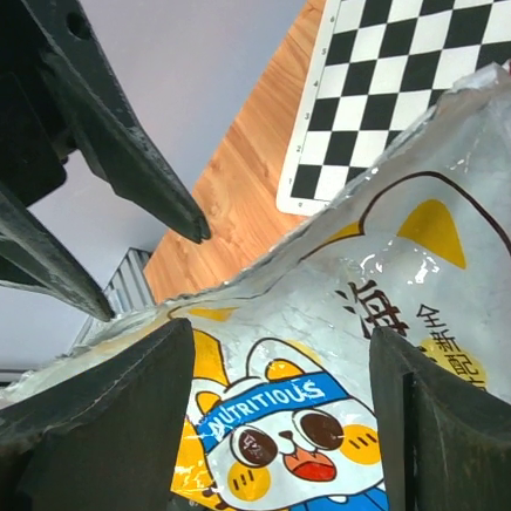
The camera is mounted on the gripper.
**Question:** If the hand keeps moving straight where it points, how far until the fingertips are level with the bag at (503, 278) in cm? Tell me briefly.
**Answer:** The axial distance from the jaws to the bag at (503, 278) is 0.6 cm.

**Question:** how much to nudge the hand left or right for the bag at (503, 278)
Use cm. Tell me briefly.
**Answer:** Relative to the jaws, the side-to-side position of the bag at (503, 278) is 6.3 cm right.

